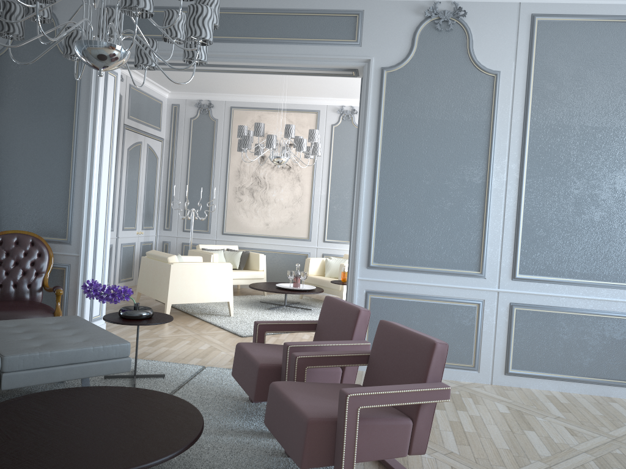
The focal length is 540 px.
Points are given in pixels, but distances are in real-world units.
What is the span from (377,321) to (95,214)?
232 cm

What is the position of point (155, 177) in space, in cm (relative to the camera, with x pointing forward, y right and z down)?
(769, -223, -68)

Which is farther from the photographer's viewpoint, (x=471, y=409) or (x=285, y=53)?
(x=285, y=53)

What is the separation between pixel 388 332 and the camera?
2.42 meters

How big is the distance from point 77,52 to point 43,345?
4.62ft

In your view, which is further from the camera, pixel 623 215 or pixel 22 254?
pixel 22 254

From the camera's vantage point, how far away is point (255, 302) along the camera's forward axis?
6506 millimetres

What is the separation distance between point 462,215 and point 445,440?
1.62 meters

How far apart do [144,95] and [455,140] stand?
15.7 ft

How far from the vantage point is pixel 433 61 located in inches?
151

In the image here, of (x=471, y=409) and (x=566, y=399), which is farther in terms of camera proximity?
(x=566, y=399)

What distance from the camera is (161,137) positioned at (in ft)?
25.5

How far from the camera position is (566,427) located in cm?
304

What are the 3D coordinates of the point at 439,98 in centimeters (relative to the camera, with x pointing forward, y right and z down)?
(382, 89, -89)

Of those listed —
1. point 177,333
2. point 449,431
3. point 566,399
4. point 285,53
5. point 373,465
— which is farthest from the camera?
point 177,333

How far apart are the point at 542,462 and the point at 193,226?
5.59m

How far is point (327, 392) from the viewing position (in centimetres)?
227

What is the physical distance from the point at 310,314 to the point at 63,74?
3.36m

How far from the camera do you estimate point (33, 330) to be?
2.93m

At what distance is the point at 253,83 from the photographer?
6988 millimetres

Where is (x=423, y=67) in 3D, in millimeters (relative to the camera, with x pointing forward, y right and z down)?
(3831, 784, -1115)

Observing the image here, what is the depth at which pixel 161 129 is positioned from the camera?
25.5ft

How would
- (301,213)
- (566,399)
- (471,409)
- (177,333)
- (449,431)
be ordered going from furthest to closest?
(301,213)
(177,333)
(566,399)
(471,409)
(449,431)
